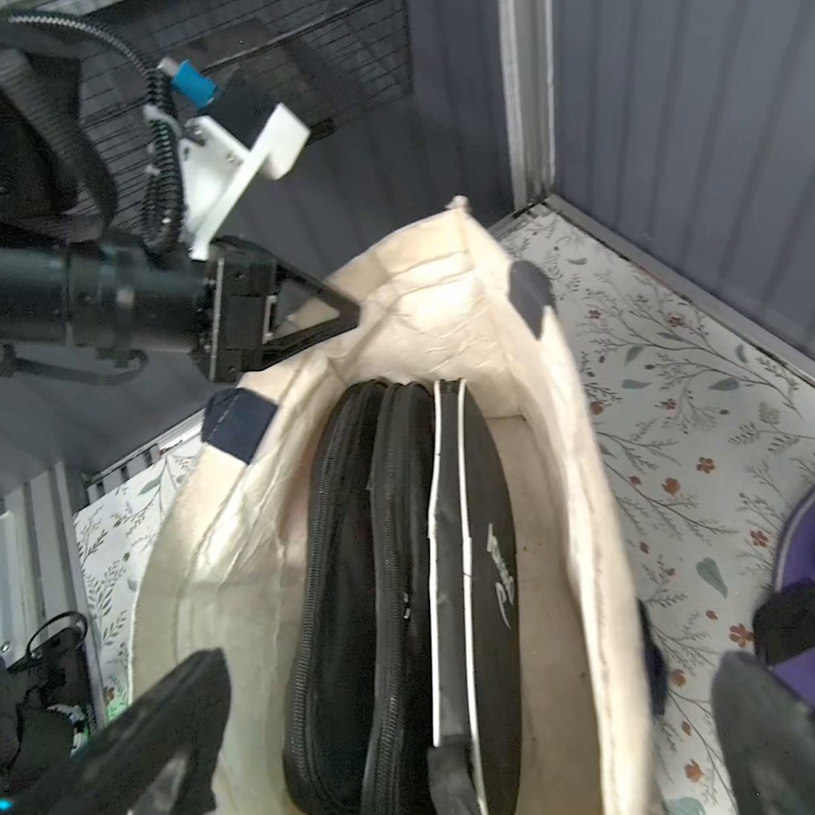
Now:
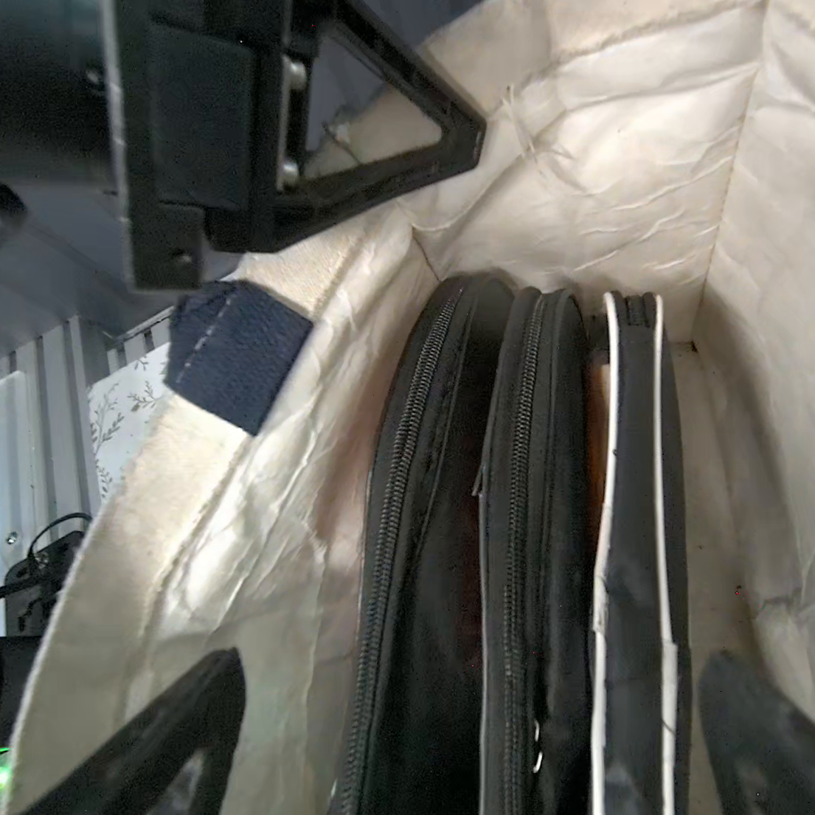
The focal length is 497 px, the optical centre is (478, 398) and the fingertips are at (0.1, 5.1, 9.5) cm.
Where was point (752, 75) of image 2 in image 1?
[477, 275]
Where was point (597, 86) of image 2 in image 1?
[411, 284]
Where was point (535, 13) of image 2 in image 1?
[374, 261]
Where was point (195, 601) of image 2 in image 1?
[213, 561]
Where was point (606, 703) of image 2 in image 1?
[436, 569]
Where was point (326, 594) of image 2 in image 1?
[285, 580]
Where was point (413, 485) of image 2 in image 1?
[335, 491]
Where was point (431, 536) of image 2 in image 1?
[346, 517]
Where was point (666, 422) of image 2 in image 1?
[468, 437]
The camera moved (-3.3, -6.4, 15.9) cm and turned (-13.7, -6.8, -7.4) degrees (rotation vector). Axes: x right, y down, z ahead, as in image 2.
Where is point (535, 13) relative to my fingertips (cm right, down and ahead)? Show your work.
In image 1: (374, 261)
Lens distortion: small
Without the rotation = (374, 261) rotated by (13.7, 6.8, 7.4) degrees = (455, 115)
Disparity in y = 115 - 13 = 102 px
Pixels from centre = 115 - 398 = -283 px
Depth = (focal length * move down - pixels from centre * move ahead) / disparity = (497 * (-6.4) - (-283) * 15.9) / 102 = (-3180.8 - (-4499.7)) / 102 = 1318.9 / 102 = 12.9 cm
Right of the camera: about 1.5 cm
Down from the camera: about -9.3 cm
Offset = (right, down, depth) - fingertips = (1.5, -9.3, 12.9) - (0.1, 5.1, 9.5) = (1.4, -14.4, 3.4) cm
Is that point where the fingertips would close? no
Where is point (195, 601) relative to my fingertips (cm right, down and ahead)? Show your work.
In image 1: (213, 561)
Lens distortion: small
Without the rotation = (213, 561) rotated by (13.7, 6.8, 7.4) degrees = (284, 404)
Disparity in y = 404 - 601 = -197 px
Pixels from centre = 404 - 398 = 6 px
Depth = (focal length * move down - pixels from centre * move ahead) / disparity = (497 * (-6.4) - 6 * 15.9) / (-197) = (-3180.8 - 95.4) / (-197) = -3276.2 / (-197) = 16.6 cm
Right of the camera: about -9.4 cm
Down from the camera: about 6.3 cm
Offset = (right, down, depth) - fingertips = (-9.4, 6.3, 16.6) - (0.1, 5.1, 9.5) = (-9.5, 1.2, 7.1) cm
Is that point where the fingertips would close? no
